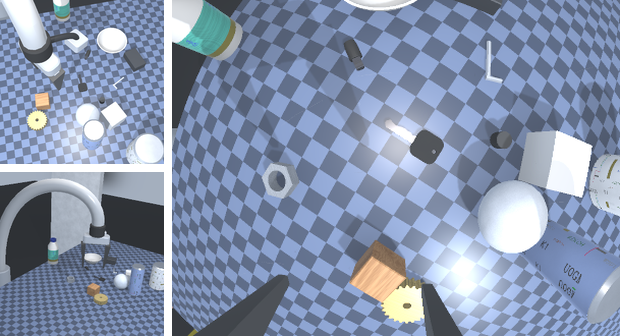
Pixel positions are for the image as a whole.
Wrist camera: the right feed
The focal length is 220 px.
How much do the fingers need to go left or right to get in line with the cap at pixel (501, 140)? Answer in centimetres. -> right: 12.4 centimetres
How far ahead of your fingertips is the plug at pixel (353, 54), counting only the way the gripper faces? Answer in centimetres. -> approximately 9.9 centimetres
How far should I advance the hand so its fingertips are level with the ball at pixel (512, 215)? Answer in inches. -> approximately 1.7 inches
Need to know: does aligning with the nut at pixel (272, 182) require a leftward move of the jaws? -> yes
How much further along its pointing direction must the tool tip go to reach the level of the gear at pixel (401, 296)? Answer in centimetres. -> approximately 8.5 centimetres
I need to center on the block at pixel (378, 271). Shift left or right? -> right
